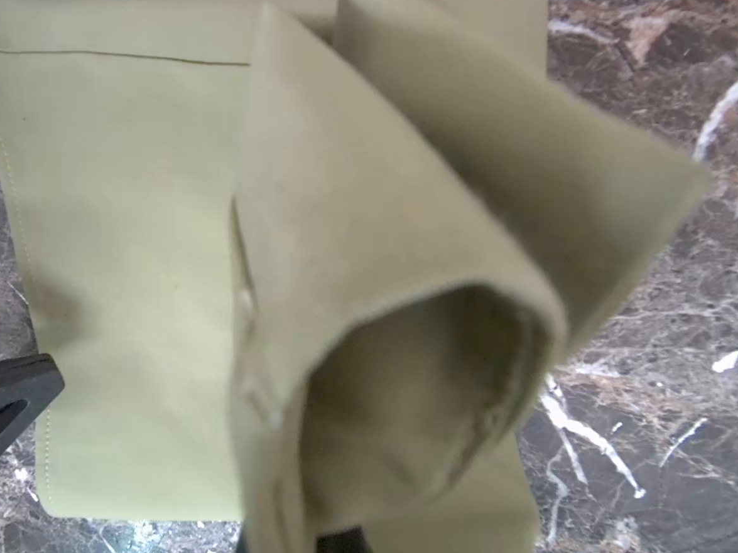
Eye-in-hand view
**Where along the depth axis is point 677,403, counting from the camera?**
20.9cm

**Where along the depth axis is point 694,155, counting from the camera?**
17.9cm

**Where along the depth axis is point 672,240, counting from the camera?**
18.9cm

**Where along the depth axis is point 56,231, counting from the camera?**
17.8cm

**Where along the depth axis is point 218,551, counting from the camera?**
23.6cm

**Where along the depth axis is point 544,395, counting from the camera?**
20.8cm

